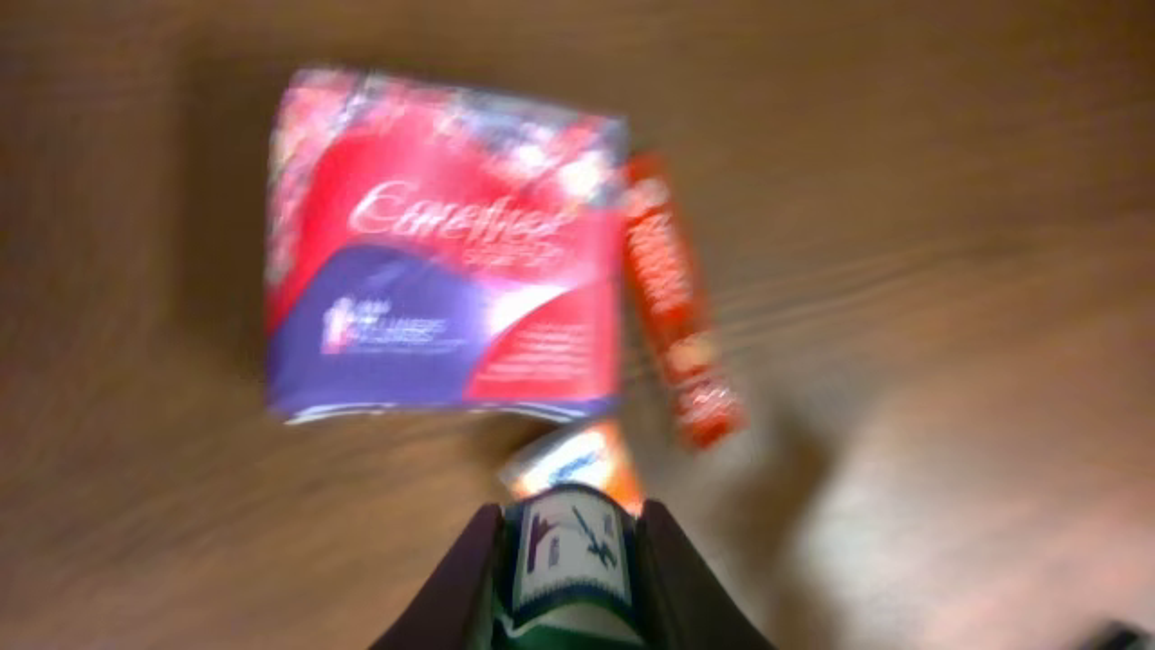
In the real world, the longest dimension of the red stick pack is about 152 millimetres.
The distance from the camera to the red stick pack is 306 millimetres.
